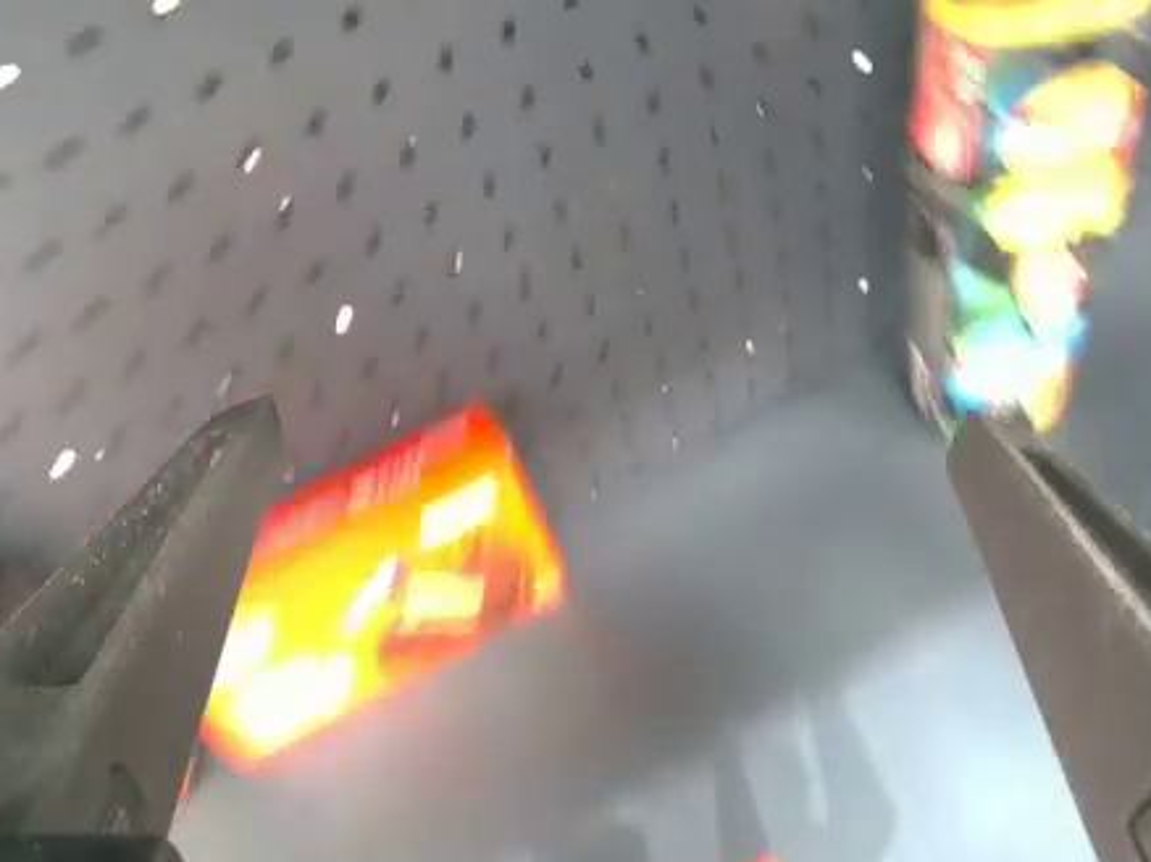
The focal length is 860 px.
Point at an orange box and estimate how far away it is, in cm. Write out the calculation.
Position in the image: (408, 561)
Opposite edges: (303, 488), (405, 682)
Span in pixels = sqrt((405 - 303)^2 + (682 - 488)^2) = 219 px
Physical span ≈ 10.1 cm
Distance from the camera = focal length * physical span / span in pixels = 860 * 10.1 / 219 = 39.7 cm
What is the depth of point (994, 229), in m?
0.335
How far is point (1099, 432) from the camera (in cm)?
41.5
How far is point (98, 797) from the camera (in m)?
0.074
